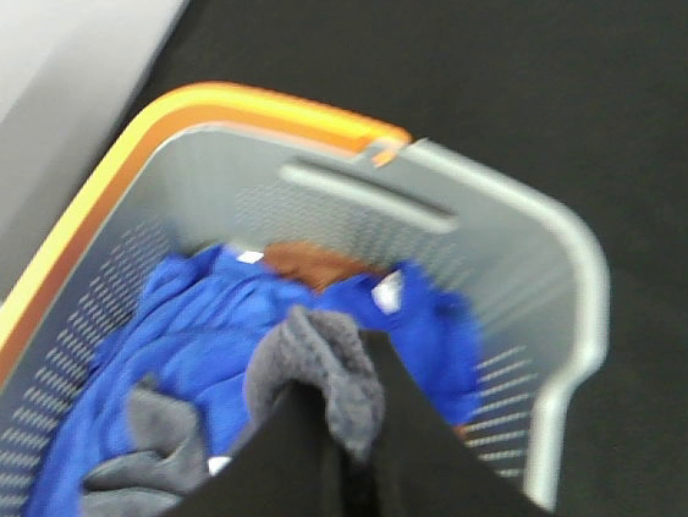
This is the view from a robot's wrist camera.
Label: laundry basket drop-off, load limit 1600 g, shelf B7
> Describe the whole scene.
A basket with slotted sides sits on a dark surface, seen from above, with several pieces of fabric bunched up inside it. Dark gripper fingers reach in from the bottom of the view, with a piece of cloth between them. A pale surface shows in the upper left corner.
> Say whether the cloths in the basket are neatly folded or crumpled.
Crumpled
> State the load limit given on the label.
1600 g
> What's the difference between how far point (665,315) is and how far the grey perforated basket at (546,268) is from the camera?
The depth gap between the grey perforated basket at (546,268) and the farther point (665,315) is 18.6 centimetres.
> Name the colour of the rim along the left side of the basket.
Orange
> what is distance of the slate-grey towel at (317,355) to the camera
The camera is separated from the slate-grey towel at (317,355) by 9.5 centimetres.
